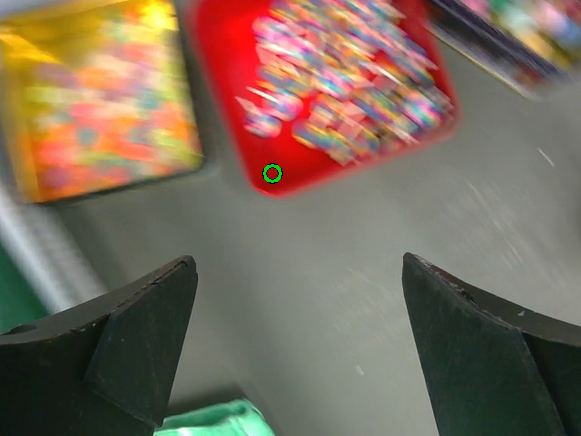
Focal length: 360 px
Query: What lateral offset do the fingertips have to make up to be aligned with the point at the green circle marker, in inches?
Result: left by 1.0 inches
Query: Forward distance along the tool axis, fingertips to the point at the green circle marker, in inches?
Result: approximately 7.1 inches
